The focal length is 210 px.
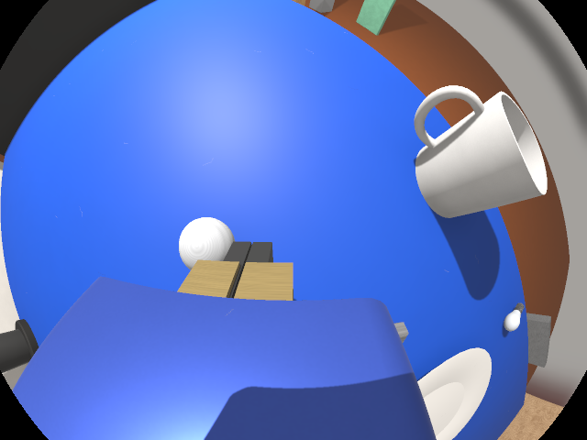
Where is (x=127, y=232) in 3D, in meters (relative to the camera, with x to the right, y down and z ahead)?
(-0.150, 0.011, 0.142)

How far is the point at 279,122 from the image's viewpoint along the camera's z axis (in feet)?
0.558

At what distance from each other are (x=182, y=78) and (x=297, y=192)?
0.624 feet

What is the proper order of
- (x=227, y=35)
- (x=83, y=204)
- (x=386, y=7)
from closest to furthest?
1. (x=83, y=204)
2. (x=227, y=35)
3. (x=386, y=7)

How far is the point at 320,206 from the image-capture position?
0.162m

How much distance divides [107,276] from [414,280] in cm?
29.0

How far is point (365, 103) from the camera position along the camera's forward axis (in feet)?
0.604

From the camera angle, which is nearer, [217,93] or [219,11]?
[217,93]

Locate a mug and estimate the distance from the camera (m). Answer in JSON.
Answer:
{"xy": [478, 156], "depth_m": 0.099}

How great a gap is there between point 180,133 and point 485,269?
0.379m

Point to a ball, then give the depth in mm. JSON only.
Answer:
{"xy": [204, 241], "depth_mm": 112}

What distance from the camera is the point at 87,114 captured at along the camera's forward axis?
0.152 metres

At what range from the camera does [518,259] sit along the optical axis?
0.989 meters

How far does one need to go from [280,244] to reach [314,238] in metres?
0.027

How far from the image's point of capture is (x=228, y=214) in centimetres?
15.4

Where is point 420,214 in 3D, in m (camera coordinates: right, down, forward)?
(0.122, -0.005, 0.172)

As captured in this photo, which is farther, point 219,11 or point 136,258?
point 219,11

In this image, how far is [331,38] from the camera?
0.200 meters

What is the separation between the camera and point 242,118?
167 mm
